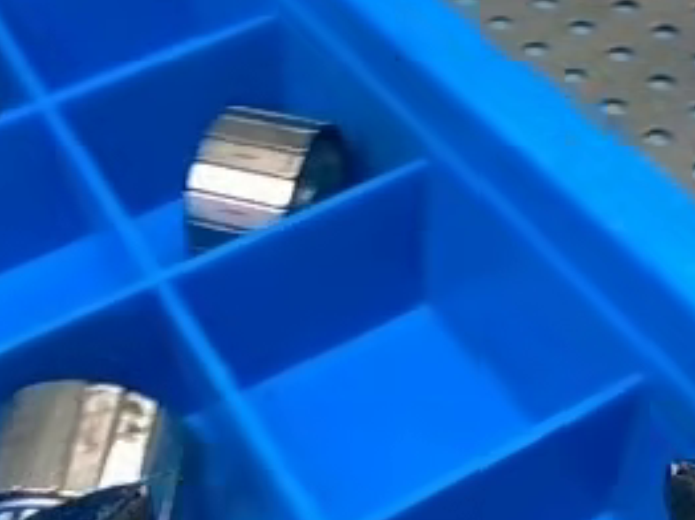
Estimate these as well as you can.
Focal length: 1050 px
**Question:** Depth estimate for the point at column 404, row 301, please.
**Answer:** around 202 millimetres

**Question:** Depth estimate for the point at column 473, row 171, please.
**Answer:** around 172 millimetres

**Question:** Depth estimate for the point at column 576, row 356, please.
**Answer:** around 163 millimetres

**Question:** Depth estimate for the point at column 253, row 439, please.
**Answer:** around 145 millimetres

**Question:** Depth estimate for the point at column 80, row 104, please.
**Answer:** around 208 millimetres

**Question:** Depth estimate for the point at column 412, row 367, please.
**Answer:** around 196 millimetres

